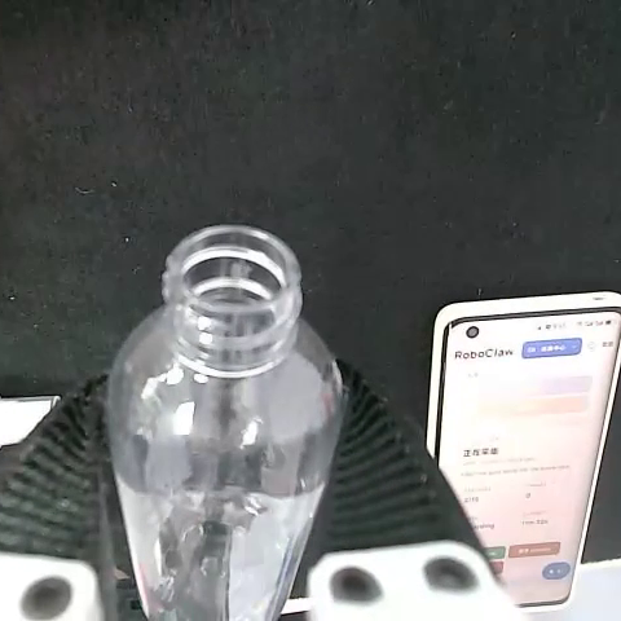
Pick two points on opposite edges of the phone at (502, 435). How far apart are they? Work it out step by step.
Actual span ≈ 8.0 cm
Edges: (428, 421), (601, 455)
Span in the image = √((601 - 428)² + (455 - 421)²) = 176 px
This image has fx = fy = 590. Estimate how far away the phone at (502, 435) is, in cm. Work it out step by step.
Distance = focal length · actual span / span in the image = 590 · 8.0 / 176 = 26.8 cm
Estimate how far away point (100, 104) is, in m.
0.203
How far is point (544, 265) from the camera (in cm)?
23.0
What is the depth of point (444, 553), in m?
0.079
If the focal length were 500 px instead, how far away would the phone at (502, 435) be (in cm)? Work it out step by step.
Distance = focal length · actual span / span in the image = 500 · 8.0 / 176 = 22.7 cm
